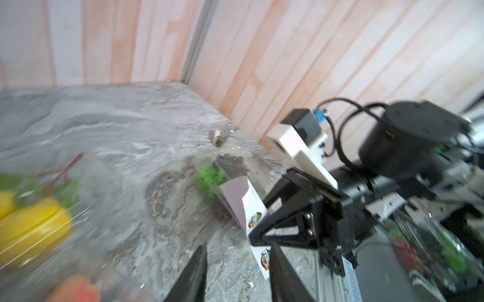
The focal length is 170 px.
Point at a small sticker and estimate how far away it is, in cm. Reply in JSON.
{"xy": [254, 220], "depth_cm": 19.8}
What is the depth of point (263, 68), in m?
0.69
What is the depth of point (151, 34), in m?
0.54
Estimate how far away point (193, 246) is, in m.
0.29
